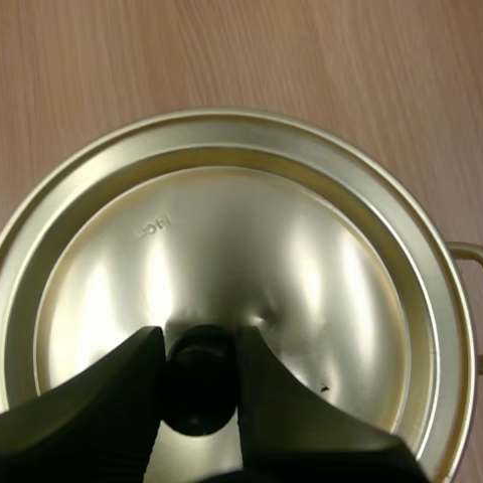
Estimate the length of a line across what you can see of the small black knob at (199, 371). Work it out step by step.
Actual span ≈ 3.3 cm
Endpoints: (199, 326), (199, 436)
Span in pixels = 436 - 326 = 110 px
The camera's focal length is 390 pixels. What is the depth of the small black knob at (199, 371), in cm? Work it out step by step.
Distance from the camera = focal length · actual span / span in pixels = 390 · 3.3 / 110 = 11.7 cm
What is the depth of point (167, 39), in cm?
27.1
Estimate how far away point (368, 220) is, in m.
0.140
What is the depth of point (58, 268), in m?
0.150
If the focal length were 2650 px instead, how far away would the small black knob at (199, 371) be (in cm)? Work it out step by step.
Distance from the camera = focal length · actual span / span in pixels = 2650 · 3.3 / 110 = 79.5 cm
